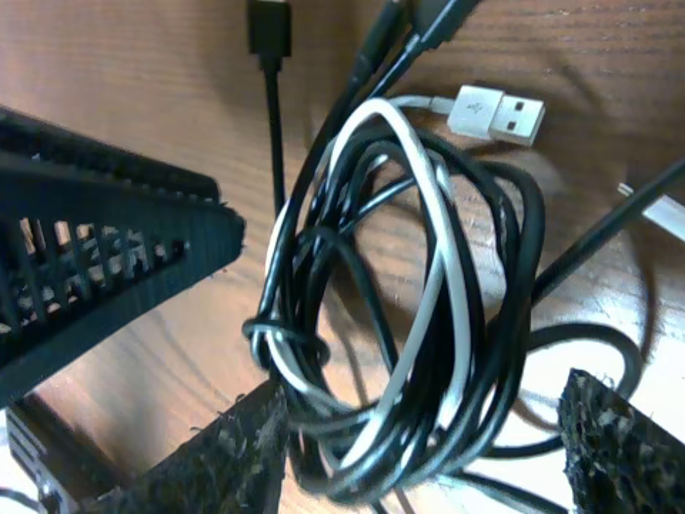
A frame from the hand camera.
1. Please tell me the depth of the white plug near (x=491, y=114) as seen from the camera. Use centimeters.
Roughly 13.7 centimeters.
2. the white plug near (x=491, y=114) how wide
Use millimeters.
Something like 14 millimeters.
